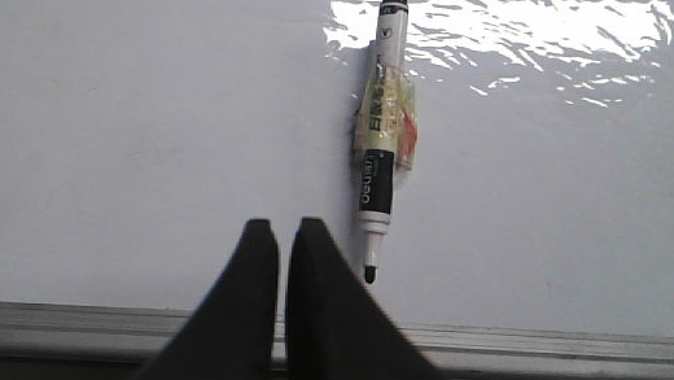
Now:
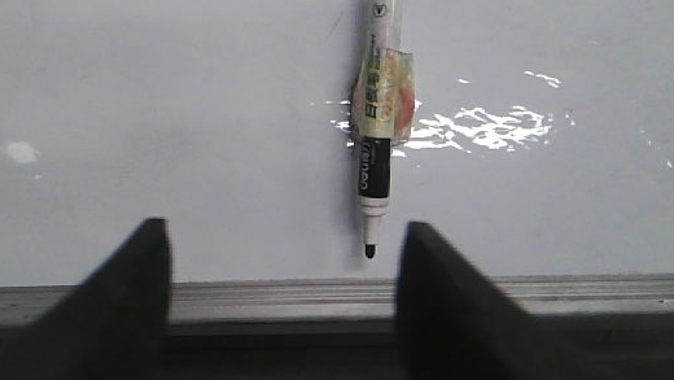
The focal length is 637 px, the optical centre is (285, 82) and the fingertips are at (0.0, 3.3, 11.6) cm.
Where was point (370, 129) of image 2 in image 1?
[373, 142]
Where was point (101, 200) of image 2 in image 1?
[86, 209]
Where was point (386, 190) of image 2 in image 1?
[389, 207]
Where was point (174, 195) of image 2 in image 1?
[165, 208]
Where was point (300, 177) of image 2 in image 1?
[297, 201]
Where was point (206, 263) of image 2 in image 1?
[190, 289]
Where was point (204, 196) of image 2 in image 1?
[197, 212]
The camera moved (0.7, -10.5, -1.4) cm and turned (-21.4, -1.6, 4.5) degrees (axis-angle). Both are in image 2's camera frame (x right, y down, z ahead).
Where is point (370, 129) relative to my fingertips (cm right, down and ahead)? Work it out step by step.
In image 1: (373, 142)
Lens distortion: small
Corrected for the turn = (373, 142) rotated by (21.4, 1.6, -4.5) degrees = (390, -109)
Disparity in y = -109 - 129 = -238 px
Pixels from centre = -109 - 82 = -191 px
Depth = (focal length * move down - pixels from centre * move ahead) / disparity = (637 * (-10.5) - (-191) * (-1.4)) / (-238) = (-6688.5 - 267.4) / (-238) = -6955.9 / (-238) = 29.2 cm
Right of the camera = (x - centre x) * depth / focal length = (370 - 285) * 29.2 / 637 = 3.9 cm
Down from the camera = (y - centre y) * depth / focal length = (129 - 82) * 29.2 / 637 = 2.2 cm
From the fingertips = (right, down, depth) - fingertips = (3.9, 2.2, 29.2) - (0.0, 3.3, 11.6) = (3.9, -1.1, 17.6) cm
Would closing now pinch that exact spot? no
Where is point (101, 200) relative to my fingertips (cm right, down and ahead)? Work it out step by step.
In image 1: (86, 209)
Lens distortion: small
Corrected for the turn = (86, 209) rotated by (21.4, 1.6, -4.5) degrees = (108, -17)
Disparity in y = -17 - 200 = -217 px
Pixels from centre = -17 - 82 = -99 px
Depth = (focal length * move down - pixels from centre * move ahead) / disparity = (637 * (-10.5) - (-99) * (-1.4)) / (-217) = (-6688.5 - 138.6) / (-217) = -6827.1 / (-217) = 31.5 cm
Right of the camera = (x - centre x) * depth / focal length = (101 - 285) * 31.5 / 637 = -9.1 cm
Down from the camera = (y - centre y) * depth / focal length = (200 - 82) * 31.5 / 637 = 5.8 cm
From the fingertips = (right, down, depth) - fingertips = (-9.1, 5.8, 31.5) - (0.0, 3.3, 11.6) = (-9.1, 2.5, 19.9) cm
Would closing now pinch that exact spot? no
